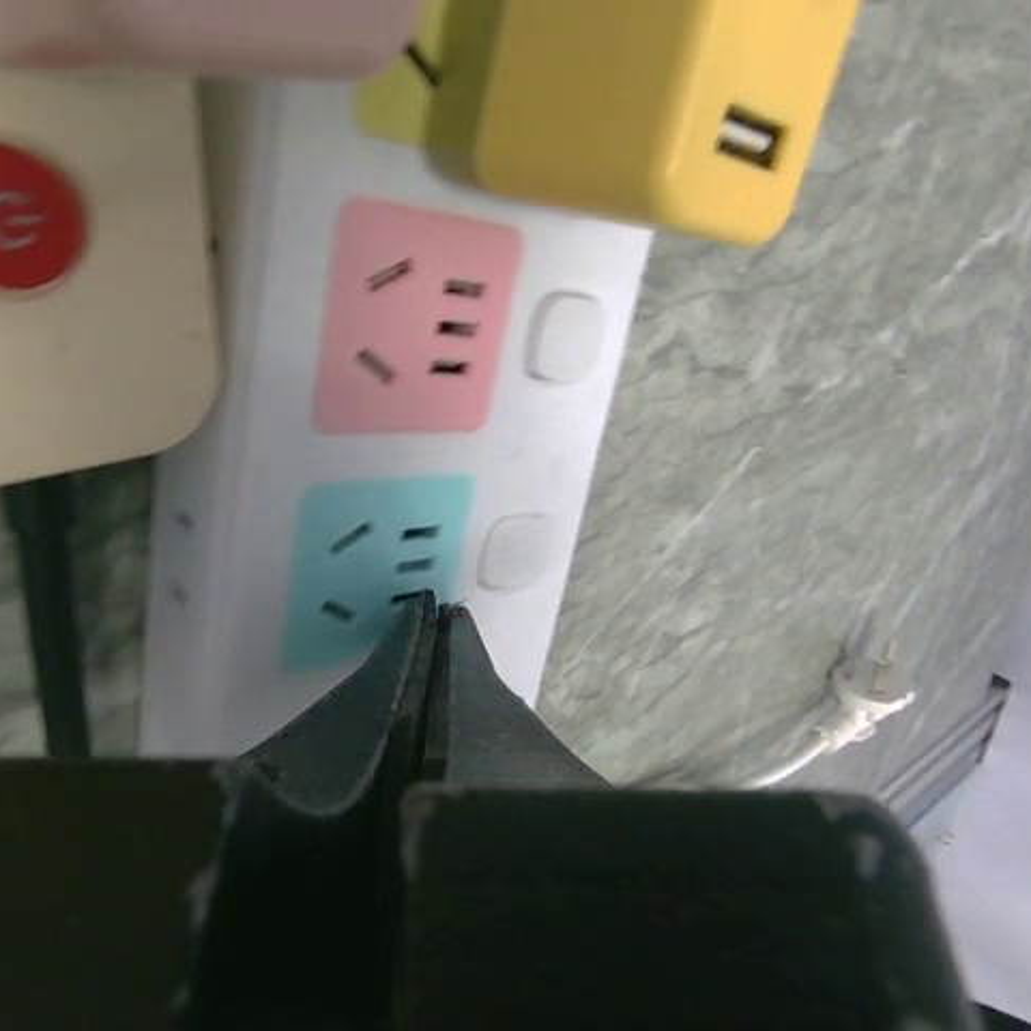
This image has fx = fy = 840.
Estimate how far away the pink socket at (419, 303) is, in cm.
12.7
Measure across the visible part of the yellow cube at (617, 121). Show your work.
True size ≈ 5.0 cm
Endpoints: (428, 121), (821, 121)
Size in the image = 821 - 428 = 393 px
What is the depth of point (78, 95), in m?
0.091
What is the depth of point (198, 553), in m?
0.128
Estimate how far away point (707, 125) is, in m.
0.087
